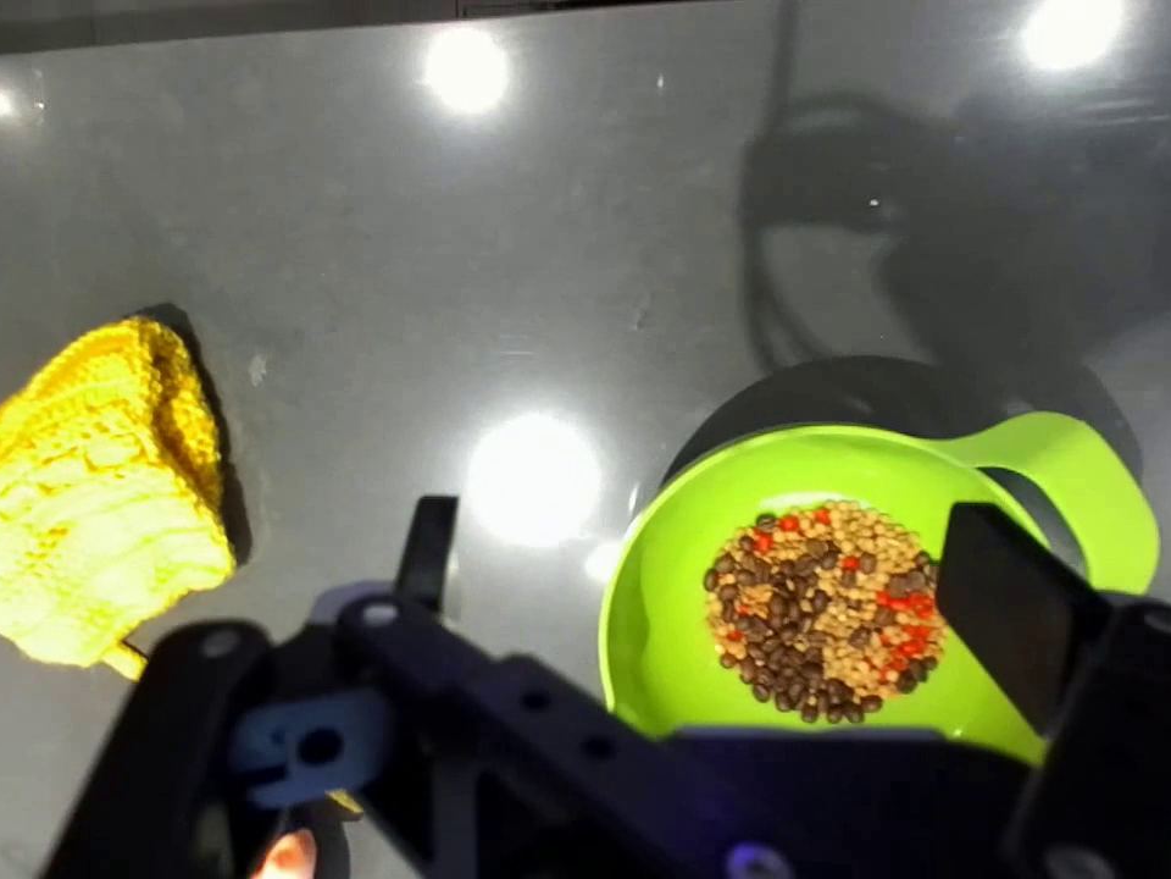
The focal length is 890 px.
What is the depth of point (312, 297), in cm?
47.2
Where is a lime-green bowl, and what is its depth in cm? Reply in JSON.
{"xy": [650, 636], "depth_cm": 42.9}
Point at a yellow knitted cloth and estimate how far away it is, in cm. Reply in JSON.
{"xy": [75, 499], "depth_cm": 46.4}
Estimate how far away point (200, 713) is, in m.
0.09
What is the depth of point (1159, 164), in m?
0.40
